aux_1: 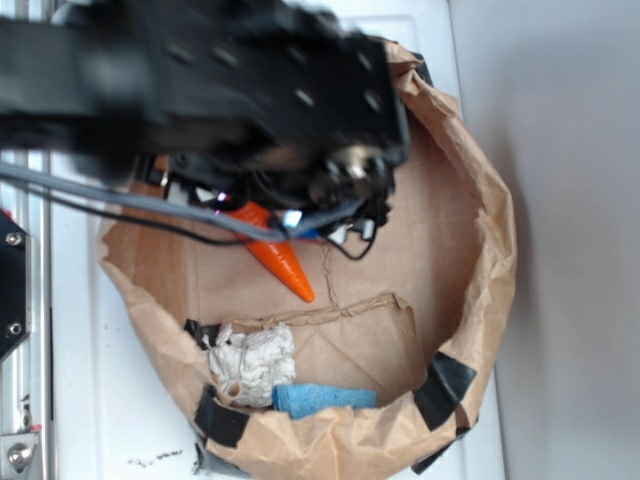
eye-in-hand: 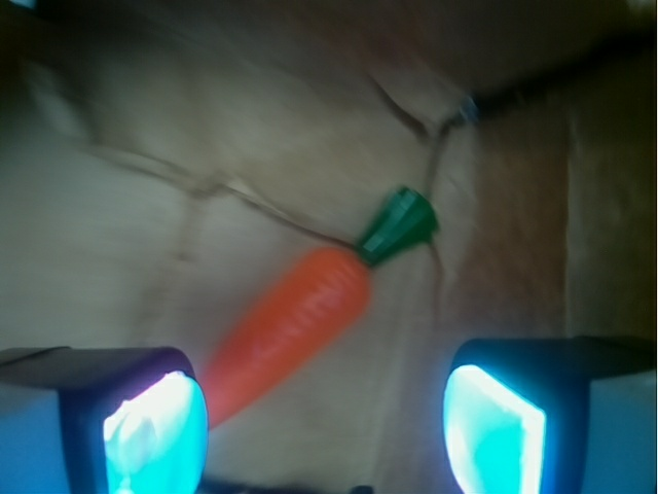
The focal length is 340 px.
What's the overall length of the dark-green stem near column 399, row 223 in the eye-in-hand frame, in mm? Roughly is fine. About 33 mm.
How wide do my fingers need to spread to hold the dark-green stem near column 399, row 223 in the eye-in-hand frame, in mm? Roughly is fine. About 19 mm.
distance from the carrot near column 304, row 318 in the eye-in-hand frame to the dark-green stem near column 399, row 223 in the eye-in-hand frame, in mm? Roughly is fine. About 50 mm.
